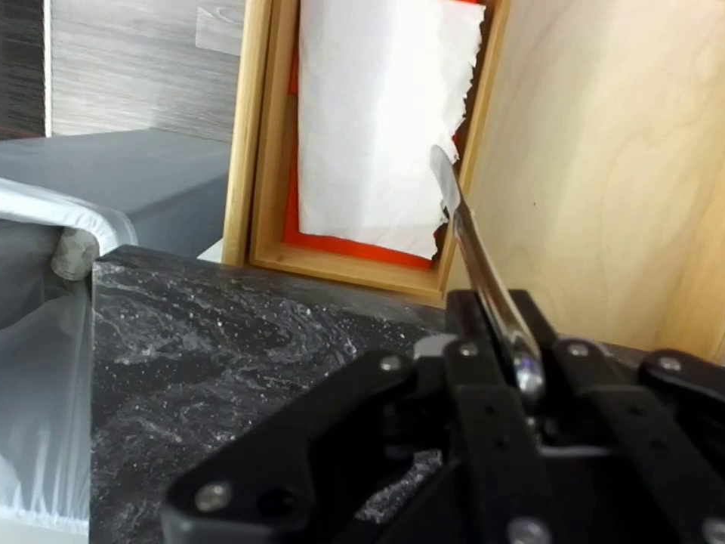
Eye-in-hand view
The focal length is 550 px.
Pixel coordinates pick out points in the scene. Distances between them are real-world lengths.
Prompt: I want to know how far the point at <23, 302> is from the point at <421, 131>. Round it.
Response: about 76 centimetres

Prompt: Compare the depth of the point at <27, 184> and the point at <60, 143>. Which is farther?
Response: the point at <60, 143>

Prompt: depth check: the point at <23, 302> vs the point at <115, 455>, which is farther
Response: the point at <23, 302>

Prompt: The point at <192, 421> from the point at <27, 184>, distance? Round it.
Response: about 34 centimetres

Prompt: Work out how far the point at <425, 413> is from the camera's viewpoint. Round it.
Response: about 12 centimetres

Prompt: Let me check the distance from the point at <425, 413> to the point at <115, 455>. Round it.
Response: about 34 centimetres

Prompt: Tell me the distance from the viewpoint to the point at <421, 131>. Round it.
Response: about 44 centimetres

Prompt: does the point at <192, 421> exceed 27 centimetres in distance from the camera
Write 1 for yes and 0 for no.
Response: 1

